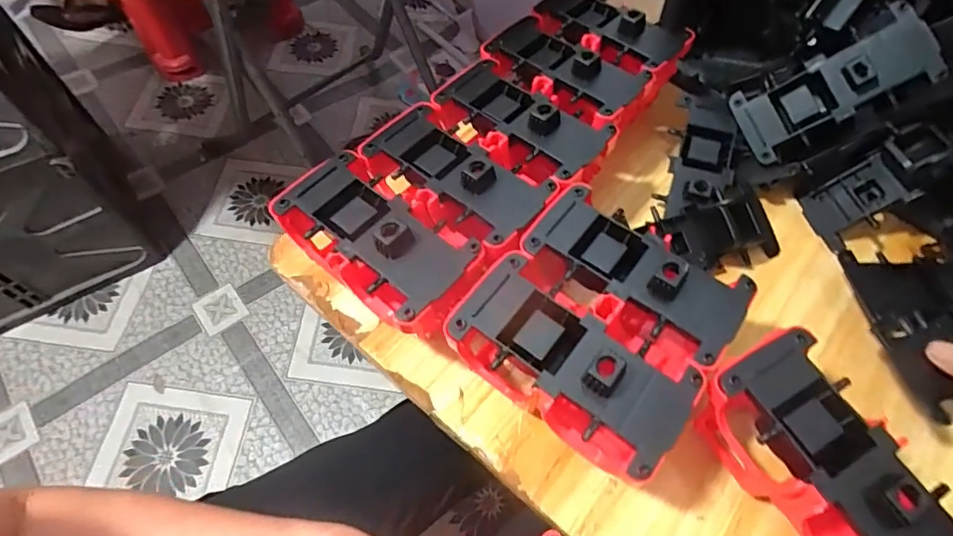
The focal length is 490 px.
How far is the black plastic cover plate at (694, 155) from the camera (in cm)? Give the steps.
Opposite edges: (714, 91), (677, 216)
Physical size ≈ 12.5 cm
Size in pixels = √((714 - 677)² + (216 - 91)²) = 130 px
Depth = focal length × physical size / size in pixels = 490 × 12.5 / 130 = 47.1 cm
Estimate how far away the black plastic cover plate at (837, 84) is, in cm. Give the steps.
Opposite edges: (739, 131), (933, 32)
Physical size ≈ 19.4 cm
Size in pixels = √((933 - 739)² + (131 - 32)²) = 218 px
Depth = focal length × physical size / size in pixels = 490 × 19.4 / 218 = 43.6 cm
